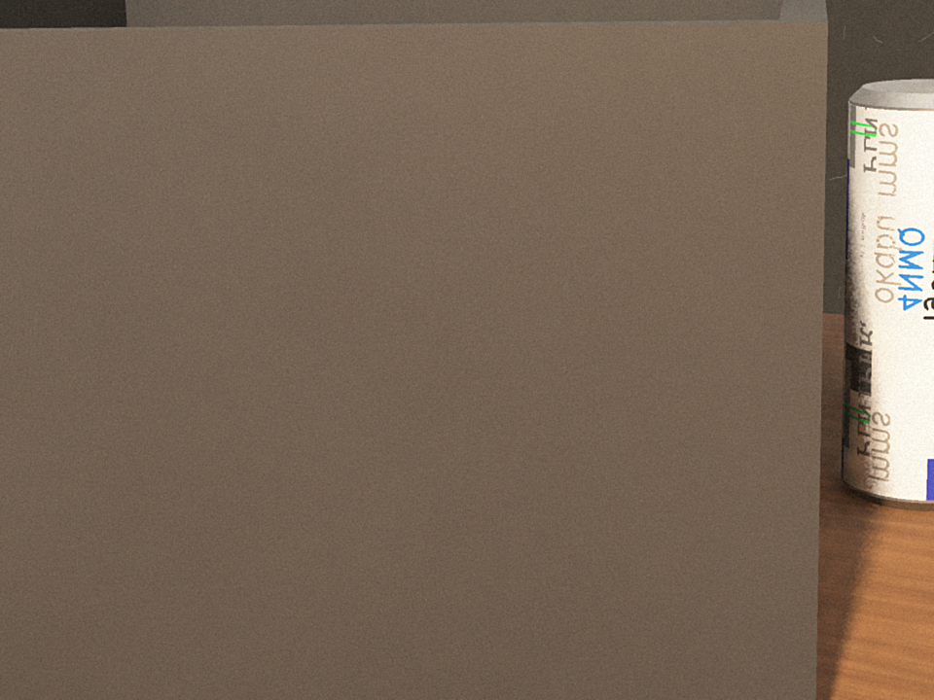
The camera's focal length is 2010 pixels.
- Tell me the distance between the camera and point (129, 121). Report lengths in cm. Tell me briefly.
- The camera is separated from point (129, 121) by 45.7 cm.
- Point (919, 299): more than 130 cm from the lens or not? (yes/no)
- no
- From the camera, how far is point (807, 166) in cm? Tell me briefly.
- The camera depth at point (807, 166) is 43.4 cm.
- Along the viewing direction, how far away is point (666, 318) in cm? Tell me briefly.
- The camera is separated from point (666, 318) by 44.7 cm.
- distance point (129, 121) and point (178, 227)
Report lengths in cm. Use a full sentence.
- Measured point to point, point (129, 121) and point (178, 227) are 2.6 cm apart.
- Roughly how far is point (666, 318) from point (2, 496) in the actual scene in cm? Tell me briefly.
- The Euclidean distance from point (666, 318) to point (2, 496) measures 16.6 cm.
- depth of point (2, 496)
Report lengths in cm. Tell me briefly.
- Measured from the camera, point (2, 496) is 48.4 cm away.
